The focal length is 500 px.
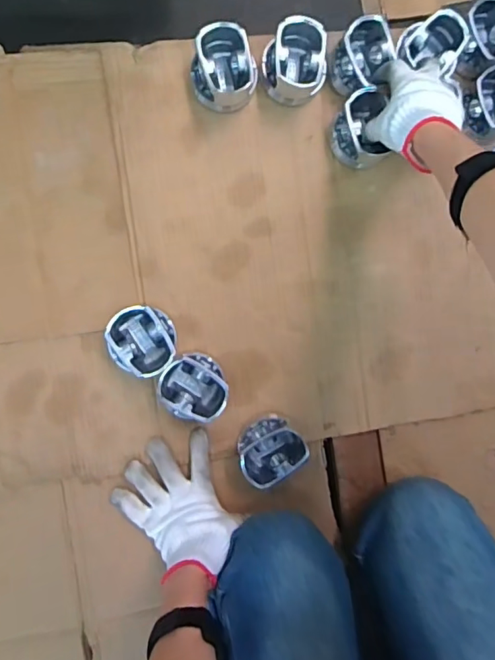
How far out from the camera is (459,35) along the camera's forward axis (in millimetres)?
574

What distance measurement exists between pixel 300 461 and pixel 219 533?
0.383 feet

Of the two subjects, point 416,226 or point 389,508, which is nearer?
point 389,508

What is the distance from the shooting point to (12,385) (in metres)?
0.553

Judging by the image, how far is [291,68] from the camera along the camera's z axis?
22.65 inches

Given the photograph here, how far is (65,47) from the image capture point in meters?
0.541

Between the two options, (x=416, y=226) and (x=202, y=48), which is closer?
(x=202, y=48)

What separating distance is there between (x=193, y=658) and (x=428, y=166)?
1.565 ft

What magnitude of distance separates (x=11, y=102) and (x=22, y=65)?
41mm

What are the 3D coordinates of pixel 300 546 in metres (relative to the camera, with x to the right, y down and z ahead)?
(0.053, 0.217, 0.499)

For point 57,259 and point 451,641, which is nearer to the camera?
point 451,641

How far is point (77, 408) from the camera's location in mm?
561

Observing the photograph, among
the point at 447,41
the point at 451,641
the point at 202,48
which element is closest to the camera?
the point at 451,641

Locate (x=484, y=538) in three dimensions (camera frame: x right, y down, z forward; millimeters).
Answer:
(252, 222, 529)

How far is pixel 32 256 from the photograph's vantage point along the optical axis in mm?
554

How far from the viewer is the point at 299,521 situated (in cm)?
53.0

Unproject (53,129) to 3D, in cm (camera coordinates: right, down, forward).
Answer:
(-21.3, -22.1, 54.6)

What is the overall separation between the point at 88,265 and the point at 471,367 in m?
0.486

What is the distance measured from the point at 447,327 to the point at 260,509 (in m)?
0.326

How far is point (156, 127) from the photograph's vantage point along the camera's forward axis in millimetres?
568

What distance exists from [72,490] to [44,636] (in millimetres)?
168

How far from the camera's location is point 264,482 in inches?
21.77

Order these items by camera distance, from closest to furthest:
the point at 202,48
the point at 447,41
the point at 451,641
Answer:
the point at 451,641 → the point at 202,48 → the point at 447,41
